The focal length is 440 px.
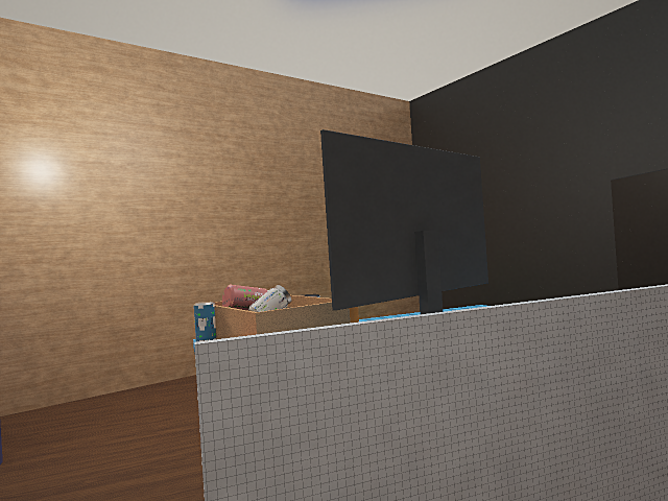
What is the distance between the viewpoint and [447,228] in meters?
1.125

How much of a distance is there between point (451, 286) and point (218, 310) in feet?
2.017

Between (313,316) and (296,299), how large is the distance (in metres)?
0.277

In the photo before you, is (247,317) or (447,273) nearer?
(247,317)

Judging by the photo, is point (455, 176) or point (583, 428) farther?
point (455, 176)

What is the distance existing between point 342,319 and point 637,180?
1758 millimetres

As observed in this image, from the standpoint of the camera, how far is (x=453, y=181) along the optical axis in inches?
45.42

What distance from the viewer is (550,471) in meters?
0.931

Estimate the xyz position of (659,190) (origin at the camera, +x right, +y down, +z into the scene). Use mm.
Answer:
(1452, -268, 1985)

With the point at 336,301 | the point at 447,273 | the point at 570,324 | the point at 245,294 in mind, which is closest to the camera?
the point at 336,301

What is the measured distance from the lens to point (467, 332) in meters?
0.874

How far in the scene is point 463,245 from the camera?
117.1 cm

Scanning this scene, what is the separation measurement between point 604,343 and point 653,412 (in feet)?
0.737

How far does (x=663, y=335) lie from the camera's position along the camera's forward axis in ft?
3.450

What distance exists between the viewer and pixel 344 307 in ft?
2.897

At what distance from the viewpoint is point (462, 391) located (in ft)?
2.845

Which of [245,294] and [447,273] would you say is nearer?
[447,273]

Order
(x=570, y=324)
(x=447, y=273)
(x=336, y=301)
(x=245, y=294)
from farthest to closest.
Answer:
(x=245, y=294), (x=447, y=273), (x=570, y=324), (x=336, y=301)

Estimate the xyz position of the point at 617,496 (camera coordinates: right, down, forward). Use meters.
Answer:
(0.631, 0.548, 0.990)

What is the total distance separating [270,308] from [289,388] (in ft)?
1.396

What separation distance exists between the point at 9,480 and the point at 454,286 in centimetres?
202.8

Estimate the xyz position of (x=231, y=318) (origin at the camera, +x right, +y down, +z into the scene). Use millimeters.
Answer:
(-259, 172, 1121)

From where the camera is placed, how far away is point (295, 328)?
3.454 ft
